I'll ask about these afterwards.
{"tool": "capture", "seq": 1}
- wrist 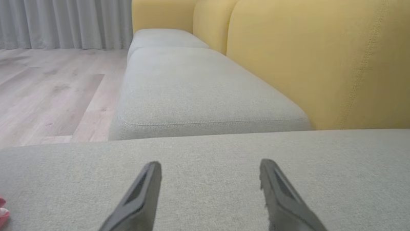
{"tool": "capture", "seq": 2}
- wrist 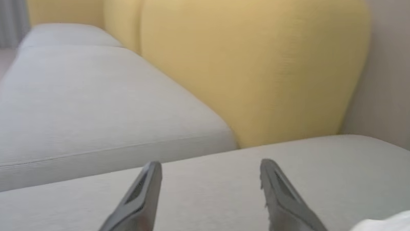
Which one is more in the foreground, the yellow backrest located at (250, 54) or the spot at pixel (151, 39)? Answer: the yellow backrest located at (250, 54)
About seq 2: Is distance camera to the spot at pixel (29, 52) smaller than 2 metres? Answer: yes
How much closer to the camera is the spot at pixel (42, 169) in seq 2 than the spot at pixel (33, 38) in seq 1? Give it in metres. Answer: 2.957 metres
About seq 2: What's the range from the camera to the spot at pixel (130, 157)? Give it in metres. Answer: 0.490 metres
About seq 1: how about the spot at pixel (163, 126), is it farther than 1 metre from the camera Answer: no
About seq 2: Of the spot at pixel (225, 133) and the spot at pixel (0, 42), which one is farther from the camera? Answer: the spot at pixel (0, 42)
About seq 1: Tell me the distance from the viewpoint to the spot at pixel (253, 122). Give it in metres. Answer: 0.665 metres
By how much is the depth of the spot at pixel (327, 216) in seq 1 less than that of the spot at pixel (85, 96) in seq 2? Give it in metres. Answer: 0.346 metres
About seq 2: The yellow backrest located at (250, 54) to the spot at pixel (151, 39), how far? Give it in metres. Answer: 0.784 metres
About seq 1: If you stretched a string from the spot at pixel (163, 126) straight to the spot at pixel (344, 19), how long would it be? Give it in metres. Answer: 0.559 metres
